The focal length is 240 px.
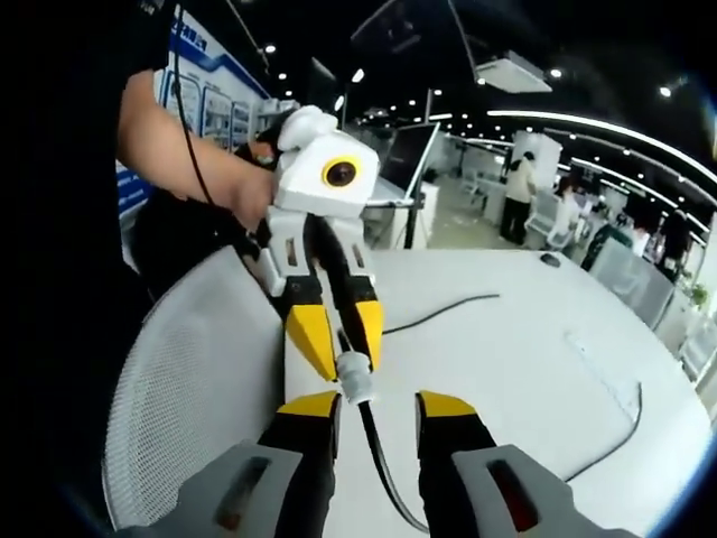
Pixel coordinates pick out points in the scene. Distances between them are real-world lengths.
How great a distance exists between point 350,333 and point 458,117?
19.972ft

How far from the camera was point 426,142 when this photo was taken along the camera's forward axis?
21.43 inches

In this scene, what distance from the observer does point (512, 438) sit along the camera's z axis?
0.22 meters

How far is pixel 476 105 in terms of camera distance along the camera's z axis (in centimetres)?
364.7

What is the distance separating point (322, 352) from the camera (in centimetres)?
12.8

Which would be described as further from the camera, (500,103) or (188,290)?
(500,103)

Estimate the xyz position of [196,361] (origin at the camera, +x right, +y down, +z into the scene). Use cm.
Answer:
(-19.9, 9.5, 20.7)

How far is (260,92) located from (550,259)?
12.889 ft

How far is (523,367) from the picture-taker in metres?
0.34

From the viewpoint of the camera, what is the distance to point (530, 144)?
3.61 metres

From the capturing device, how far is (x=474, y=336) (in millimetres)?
405

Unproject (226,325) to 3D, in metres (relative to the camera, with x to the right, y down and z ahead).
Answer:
(-0.199, 0.066, 0.283)

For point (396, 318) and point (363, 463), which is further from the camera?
point (396, 318)

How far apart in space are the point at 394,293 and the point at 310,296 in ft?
1.26

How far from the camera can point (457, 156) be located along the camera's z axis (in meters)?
4.68

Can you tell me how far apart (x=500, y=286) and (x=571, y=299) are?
28.6cm

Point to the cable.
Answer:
(375, 450)

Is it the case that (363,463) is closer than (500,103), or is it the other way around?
(363,463)
